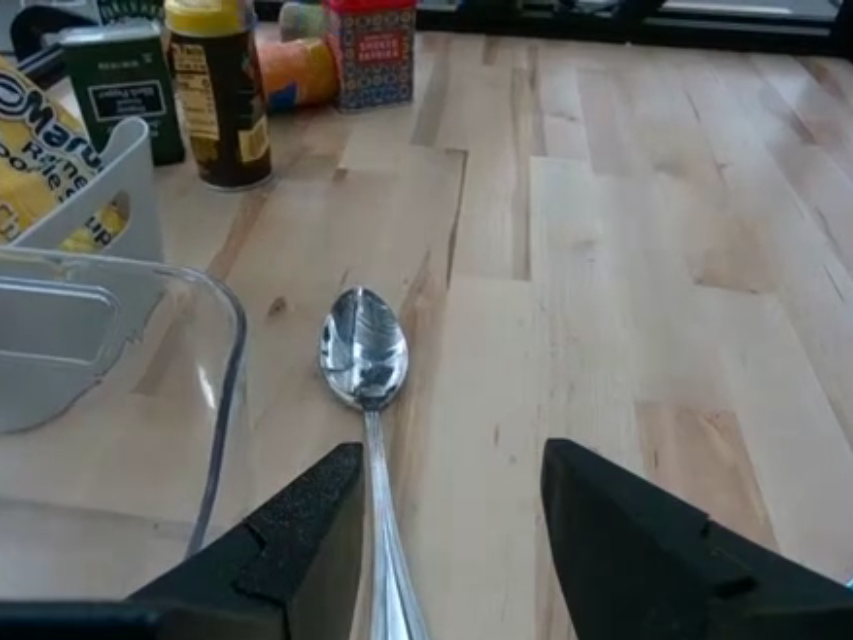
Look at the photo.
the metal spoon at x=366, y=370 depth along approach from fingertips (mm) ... 153
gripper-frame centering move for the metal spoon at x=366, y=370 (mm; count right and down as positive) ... -24, 42
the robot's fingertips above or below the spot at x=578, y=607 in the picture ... above
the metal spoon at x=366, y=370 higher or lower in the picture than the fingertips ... higher
